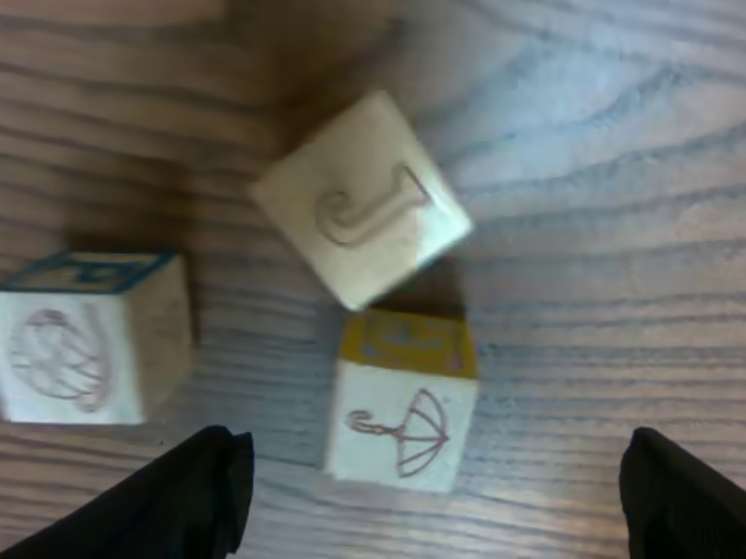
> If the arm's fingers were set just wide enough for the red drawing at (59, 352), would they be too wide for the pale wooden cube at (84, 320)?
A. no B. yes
A. no
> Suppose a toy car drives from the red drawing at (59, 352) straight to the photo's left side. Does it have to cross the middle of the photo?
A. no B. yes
A. no
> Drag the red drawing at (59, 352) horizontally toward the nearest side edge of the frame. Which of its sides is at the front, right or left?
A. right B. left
B. left
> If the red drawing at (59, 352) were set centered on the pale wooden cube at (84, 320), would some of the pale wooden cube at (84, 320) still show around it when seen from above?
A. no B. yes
B. yes
